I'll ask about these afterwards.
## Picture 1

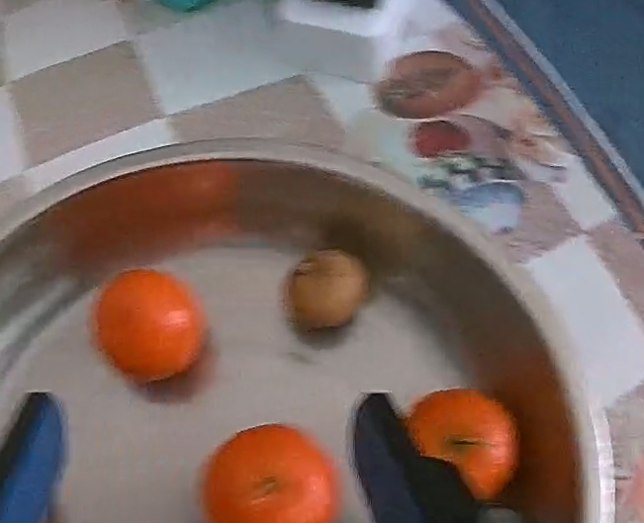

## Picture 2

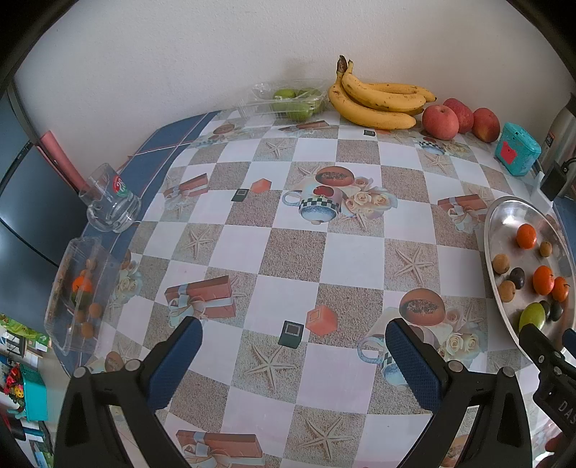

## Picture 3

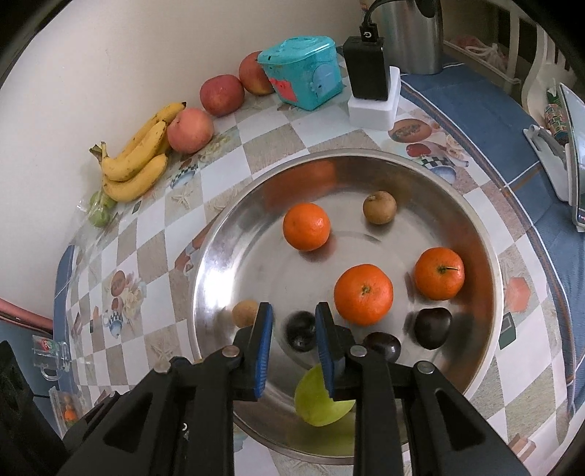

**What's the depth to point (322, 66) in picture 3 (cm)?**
19.3 centimeters

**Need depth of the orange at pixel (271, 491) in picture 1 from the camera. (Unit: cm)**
15.4 centimeters

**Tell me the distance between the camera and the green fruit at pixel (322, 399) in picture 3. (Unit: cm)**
11.3 centimeters

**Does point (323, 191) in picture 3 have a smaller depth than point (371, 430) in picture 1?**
no

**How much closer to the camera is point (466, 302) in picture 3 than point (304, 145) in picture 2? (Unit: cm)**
21.1 centimeters

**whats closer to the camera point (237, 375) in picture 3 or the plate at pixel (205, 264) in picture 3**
point (237, 375) in picture 3

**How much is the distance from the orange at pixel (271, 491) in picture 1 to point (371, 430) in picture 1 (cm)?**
6.1 centimeters

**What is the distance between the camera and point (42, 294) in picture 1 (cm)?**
20.3 centimeters

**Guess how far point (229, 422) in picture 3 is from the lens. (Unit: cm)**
4.8 centimeters

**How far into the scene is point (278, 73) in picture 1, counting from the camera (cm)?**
26.6 centimeters

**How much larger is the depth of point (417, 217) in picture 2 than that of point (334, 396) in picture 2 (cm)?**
7.2 centimeters

